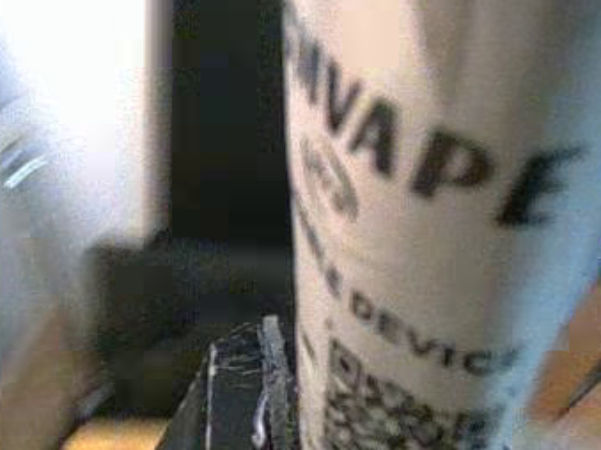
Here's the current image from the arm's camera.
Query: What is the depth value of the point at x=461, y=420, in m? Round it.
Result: 0.05 metres.
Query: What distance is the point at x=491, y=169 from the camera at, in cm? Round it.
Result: 4 centimetres.
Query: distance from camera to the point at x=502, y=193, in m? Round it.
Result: 0.04 metres.
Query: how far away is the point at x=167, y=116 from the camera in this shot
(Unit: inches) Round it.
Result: 23 inches.
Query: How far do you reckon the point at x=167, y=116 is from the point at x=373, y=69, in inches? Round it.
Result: 22 inches.
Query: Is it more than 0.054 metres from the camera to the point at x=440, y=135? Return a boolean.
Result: False
